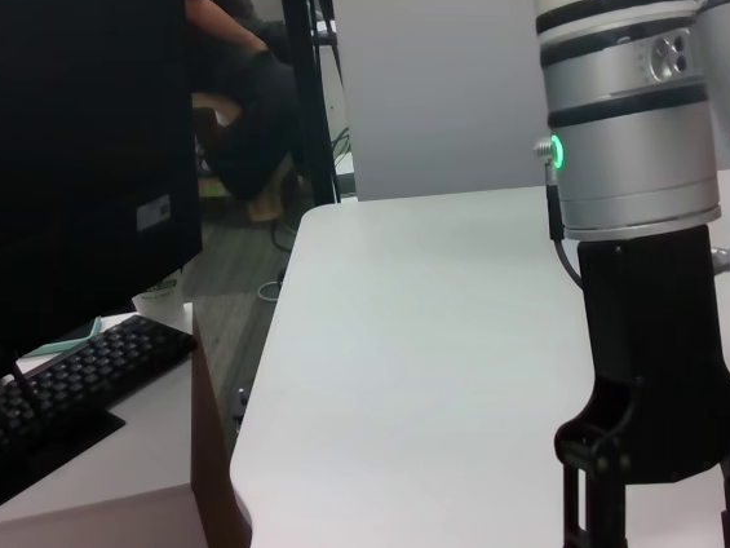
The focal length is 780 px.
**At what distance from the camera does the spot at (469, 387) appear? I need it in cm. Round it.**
Around 51 cm.

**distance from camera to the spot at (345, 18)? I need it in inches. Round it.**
Around 32 in.

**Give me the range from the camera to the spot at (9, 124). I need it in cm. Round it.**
Around 71 cm.

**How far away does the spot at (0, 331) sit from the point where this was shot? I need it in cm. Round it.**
Around 78 cm.

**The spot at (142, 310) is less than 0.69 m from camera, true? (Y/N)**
N.

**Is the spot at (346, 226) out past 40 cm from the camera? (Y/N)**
Y.

